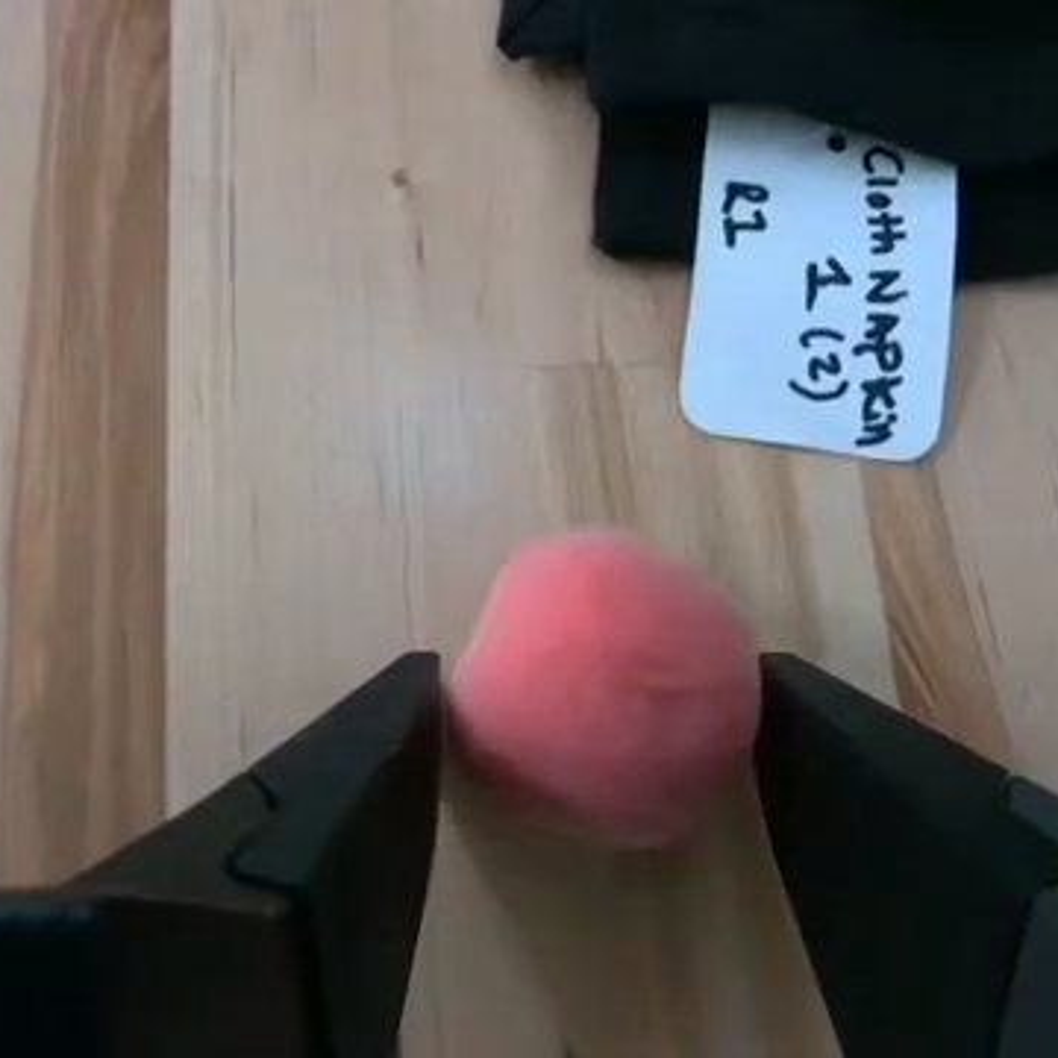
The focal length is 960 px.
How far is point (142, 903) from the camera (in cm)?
3.8
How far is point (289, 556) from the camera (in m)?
0.119
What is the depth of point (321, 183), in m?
0.131
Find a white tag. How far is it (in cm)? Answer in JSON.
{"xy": [818, 339], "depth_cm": 12.7}
